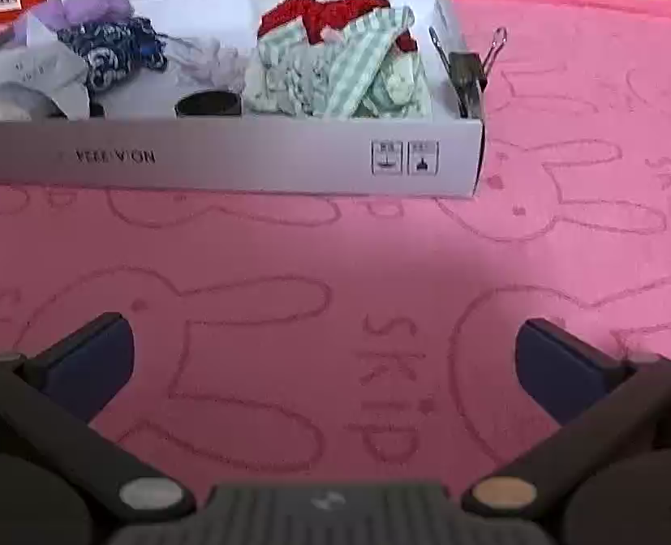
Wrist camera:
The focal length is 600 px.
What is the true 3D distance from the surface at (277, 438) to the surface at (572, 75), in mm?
287 mm
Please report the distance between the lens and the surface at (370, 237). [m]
0.224 m
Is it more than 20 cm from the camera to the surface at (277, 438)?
No
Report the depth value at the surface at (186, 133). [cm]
22.9 cm
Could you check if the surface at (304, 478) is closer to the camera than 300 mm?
Yes
